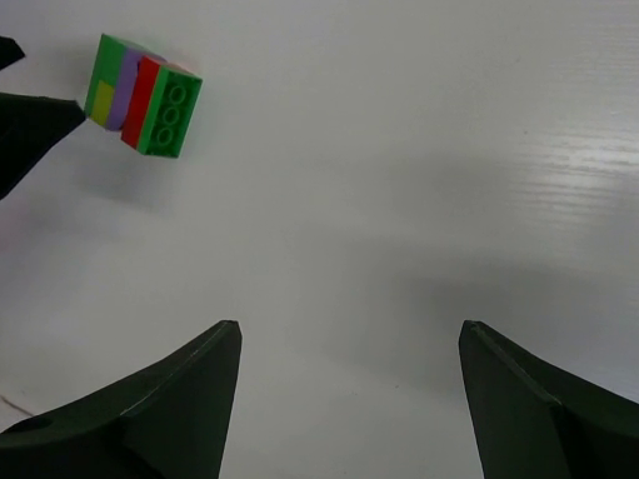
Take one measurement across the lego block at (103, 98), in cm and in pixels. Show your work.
Physical span ≈ 2.9 cm
Edges: (97, 121), (108, 84)
Span in pixels = √((108 − 97)² + (121 − 84)²) = 39 px
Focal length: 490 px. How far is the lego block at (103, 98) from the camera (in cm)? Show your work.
Distance from the camera = focal length × physical span / span in pixels = 490 × 2.9 / 39 = 36.4 cm
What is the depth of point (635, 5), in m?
0.230
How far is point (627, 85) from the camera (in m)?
0.236
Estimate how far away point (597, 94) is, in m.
0.242
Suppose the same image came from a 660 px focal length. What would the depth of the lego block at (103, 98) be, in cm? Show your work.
Distance from the camera = focal length × physical span / span in pixels = 660 × 2.9 / 39 = 49.1 cm
